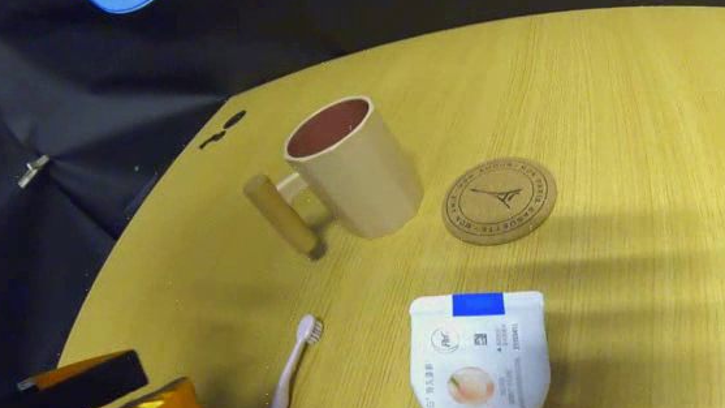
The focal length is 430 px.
* **distance camera to the toothpaste at (479, 393):** 11.7 cm
* **distance from camera to the surface at (634, 138):** 29.1 cm
* **distance the surface at (421, 271) to the toothpaste at (479, 393):** 18.8 cm
* **depth order the surface at (474, 74) vs the surface at (396, 159) - farther:** the surface at (474, 74)
* **est. distance the surface at (588, 396) to the surface at (396, 159):** 24.0 cm
* **distance camera to the surface at (320, 330):** 31.3 cm
* **far object the surface at (588, 396) vs the surface at (480, 17):** the surface at (480, 17)
* **line length the surface at (320, 330) to the surface at (474, 74):** 38.6 cm
